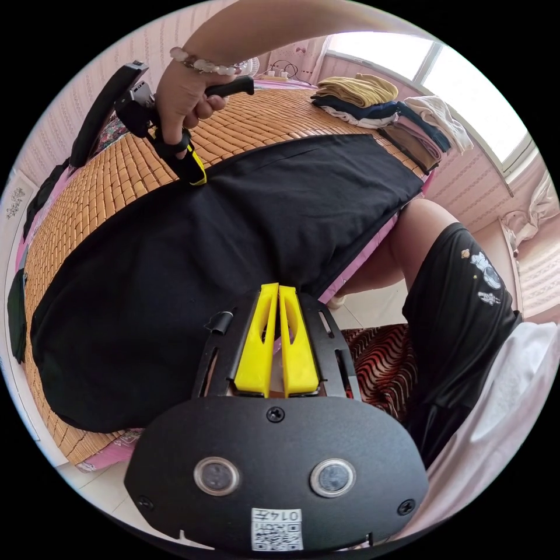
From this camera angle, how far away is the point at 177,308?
139 millimetres

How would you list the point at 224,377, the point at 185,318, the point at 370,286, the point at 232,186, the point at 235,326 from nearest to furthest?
1. the point at 224,377
2. the point at 235,326
3. the point at 185,318
4. the point at 232,186
5. the point at 370,286

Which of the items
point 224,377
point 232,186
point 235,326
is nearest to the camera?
point 224,377

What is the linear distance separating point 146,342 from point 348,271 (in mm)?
273

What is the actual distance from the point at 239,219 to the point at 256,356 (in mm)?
166

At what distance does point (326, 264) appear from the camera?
0.18m

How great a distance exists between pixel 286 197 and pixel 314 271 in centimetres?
11.5

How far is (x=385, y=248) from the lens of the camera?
347mm

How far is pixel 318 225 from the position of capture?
0.19 meters

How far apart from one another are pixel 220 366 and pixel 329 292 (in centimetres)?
18.8

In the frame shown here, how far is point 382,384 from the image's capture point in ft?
0.71

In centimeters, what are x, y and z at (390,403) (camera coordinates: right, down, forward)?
(16.9, 18.4, 18.1)

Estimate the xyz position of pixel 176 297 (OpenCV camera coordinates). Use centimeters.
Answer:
(-10.5, 1.2, 14.2)

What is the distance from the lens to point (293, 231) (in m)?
0.18

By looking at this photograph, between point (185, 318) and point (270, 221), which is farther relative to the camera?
point (270, 221)

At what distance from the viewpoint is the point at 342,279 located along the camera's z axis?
9.27 inches

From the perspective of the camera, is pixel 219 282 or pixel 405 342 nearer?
pixel 219 282

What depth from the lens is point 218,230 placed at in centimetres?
17.6

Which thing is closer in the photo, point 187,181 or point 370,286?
point 187,181

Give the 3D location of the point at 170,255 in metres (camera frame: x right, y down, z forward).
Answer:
(-0.126, -0.034, 0.157)

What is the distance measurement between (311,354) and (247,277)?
109 mm

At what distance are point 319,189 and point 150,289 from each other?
0.866 ft

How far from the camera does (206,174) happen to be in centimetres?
20.6
